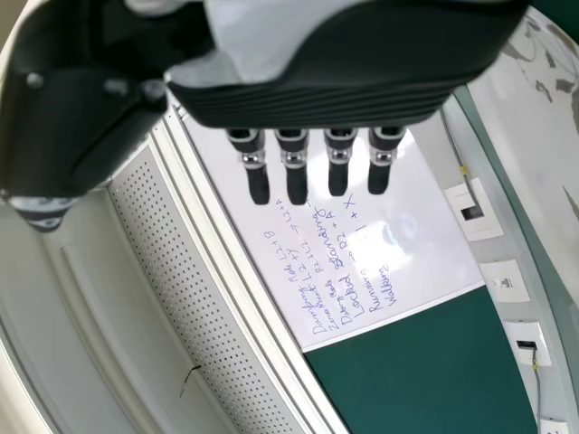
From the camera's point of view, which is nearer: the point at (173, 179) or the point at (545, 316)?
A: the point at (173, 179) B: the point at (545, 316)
B
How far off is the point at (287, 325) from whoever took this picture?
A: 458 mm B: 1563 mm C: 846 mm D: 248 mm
C
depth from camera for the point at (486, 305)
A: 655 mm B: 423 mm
A
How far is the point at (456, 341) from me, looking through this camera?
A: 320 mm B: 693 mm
B
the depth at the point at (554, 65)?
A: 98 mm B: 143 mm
B
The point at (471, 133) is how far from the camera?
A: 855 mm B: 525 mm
B
